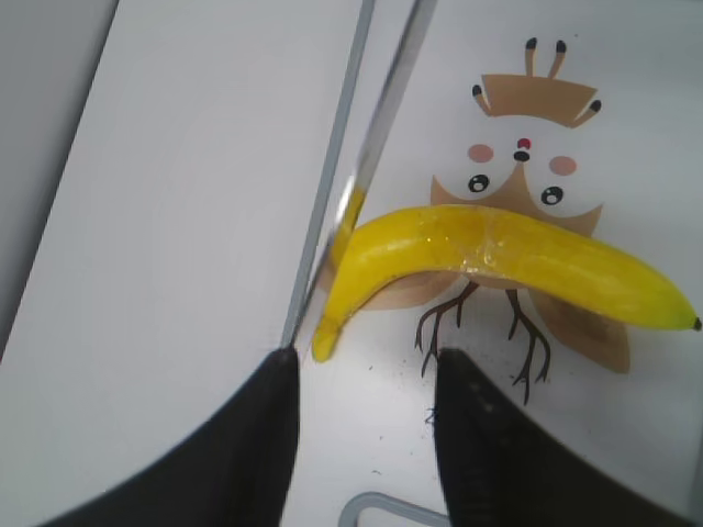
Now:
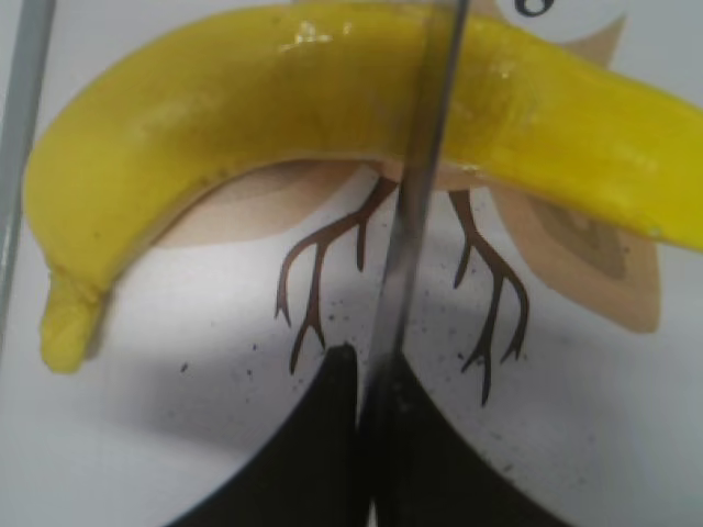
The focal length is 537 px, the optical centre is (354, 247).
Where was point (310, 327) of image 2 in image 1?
[432, 354]
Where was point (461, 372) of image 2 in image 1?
[512, 386]
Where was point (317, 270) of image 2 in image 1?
[436, 325]
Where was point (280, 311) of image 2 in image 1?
[417, 344]
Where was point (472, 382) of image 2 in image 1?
[518, 392]
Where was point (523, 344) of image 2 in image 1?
[547, 373]
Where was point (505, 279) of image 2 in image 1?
[537, 337]
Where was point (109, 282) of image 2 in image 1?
[341, 323]
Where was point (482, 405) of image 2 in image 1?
[524, 405]
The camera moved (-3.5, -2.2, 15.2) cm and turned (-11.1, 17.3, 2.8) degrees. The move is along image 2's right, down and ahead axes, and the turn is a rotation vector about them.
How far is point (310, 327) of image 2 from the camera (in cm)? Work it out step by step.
In image 1: (432, 354)
Lens distortion: small
Without the rotation = (432, 354) rotated by (11.1, -17.3, -2.8) degrees = (271, 248)
Shift in y = 248 − 327 = -79 px
Pixels from centre = 248 − 247 = 1 px
Depth = (focal length × move down − pixels from centre × move ahead) / shift = (537 × (-2.2) − 1 × 15.2) / (-79) = (-1181.4 − 15.2) / (-79) = -1196.6 / (-79) = 15.1 cm
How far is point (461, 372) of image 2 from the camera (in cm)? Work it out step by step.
In image 1: (512, 386)
Lens distortion: small
Without the rotation = (512, 386) rotated by (11.1, -17.3, -2.8) degrees = (347, 271)
Shift in x = 347 − 461 = -114 px
Pixels from centre = 347 − 354 = -7 px
Depth = (focal length × move right − pixels from centre × move ahead) / shift = (537 × (-3.5) − (-7) × 15.2) / (-114) = (-1879.5 − (-106.4)) / (-114) = -1773.1 / (-114) = 15.6 cm
